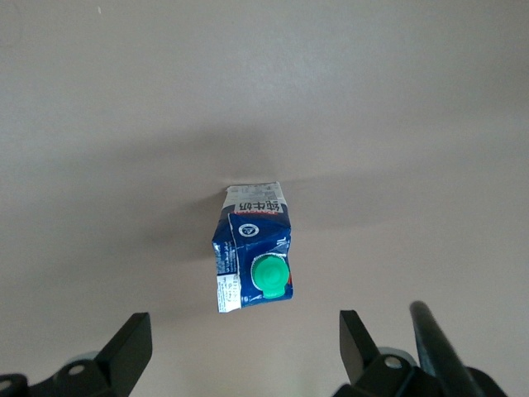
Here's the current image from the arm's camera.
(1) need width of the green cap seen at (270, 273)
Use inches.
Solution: About 1.2 inches.
